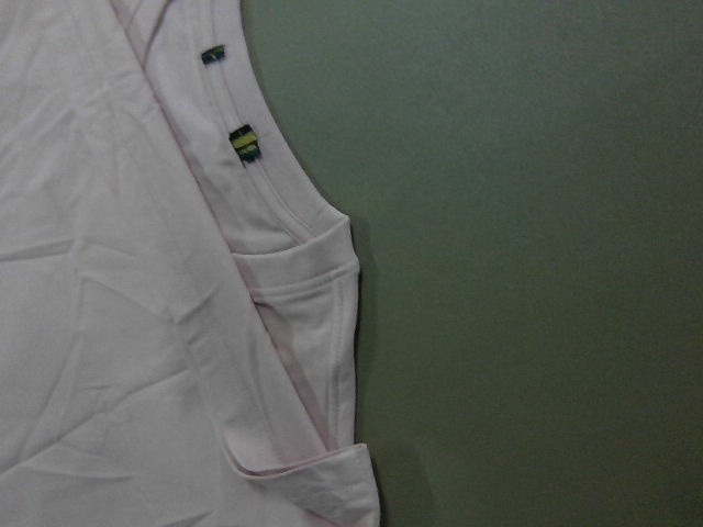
(1) What's the depth to the spot at x=98, y=180 (centimeters)? Use a full sentence.
Solution: The spot at x=98, y=180 has a depth from the camera of 26.8 centimeters.
(2) What depth would a depth sensor at the camera report for the spot at x=591, y=438 (centimeters)? Tell me briefly.
Solution: The depth of the spot at x=591, y=438 is 19.8 centimeters.
(3) How far from the camera would you say the spot at x=32, y=501 is (centimeters)? Use a full sentence.
Solution: The estimated depth of the spot at x=32, y=501 from the camera is 27.7 centimeters.
(4) Which is farther out, the spot at x=672, y=311 or the spot at x=225, y=360? Use a full sentence.
Solution: Between the spot at x=225, y=360 and the spot at x=672, y=311, the one that lies farther from the camera is the spot at x=225, y=360.
(5) the spot at x=31, y=275 vs the spot at x=323, y=411, which is further away
Use a full sentence.
Solution: Checking the spot at x=31, y=275 against the spot at x=323, y=411, the farther from the camera turns out to be the spot at x=31, y=275.
(6) Tell me how far it is between the spot at x=323, y=411 and the spot at x=225, y=360. Measure in centimeters. Use a full sentence.
Solution: Between the spot at x=323, y=411 and the spot at x=225, y=360, the distance is 5.3 centimeters.
